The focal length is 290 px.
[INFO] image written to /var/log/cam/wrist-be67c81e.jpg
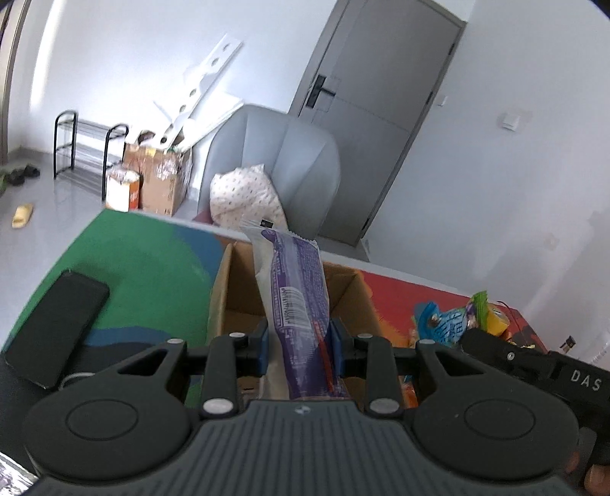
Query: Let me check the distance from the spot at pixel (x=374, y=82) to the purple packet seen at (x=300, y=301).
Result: 1.897 metres
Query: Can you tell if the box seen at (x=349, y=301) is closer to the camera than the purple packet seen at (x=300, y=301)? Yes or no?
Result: no
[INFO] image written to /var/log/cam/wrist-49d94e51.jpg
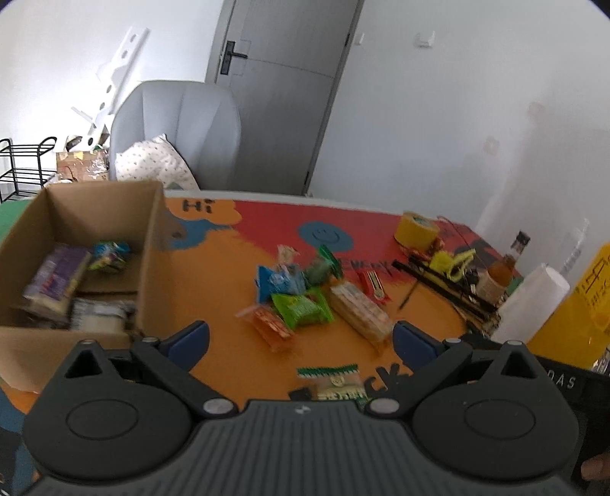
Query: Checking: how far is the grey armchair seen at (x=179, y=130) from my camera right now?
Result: 0.880 metres
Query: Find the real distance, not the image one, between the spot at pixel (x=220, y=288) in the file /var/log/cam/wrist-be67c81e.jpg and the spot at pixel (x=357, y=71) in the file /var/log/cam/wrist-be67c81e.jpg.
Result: 1.808 metres
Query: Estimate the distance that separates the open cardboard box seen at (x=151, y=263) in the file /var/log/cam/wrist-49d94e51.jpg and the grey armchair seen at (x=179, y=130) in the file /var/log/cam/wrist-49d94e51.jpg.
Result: 0.892 metres
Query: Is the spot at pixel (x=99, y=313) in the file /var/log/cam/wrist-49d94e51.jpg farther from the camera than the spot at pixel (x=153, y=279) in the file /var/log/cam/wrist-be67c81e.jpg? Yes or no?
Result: no
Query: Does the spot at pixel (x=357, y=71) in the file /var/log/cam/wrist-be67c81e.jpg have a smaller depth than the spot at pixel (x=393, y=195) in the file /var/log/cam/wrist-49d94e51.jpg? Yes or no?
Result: no
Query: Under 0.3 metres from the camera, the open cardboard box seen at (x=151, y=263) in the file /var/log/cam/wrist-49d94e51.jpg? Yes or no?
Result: yes
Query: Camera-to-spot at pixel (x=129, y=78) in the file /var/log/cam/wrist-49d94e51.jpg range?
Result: 1.266 metres
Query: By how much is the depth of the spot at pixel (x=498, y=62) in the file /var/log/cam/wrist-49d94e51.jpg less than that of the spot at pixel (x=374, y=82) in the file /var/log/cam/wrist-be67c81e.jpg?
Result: 0.974 metres
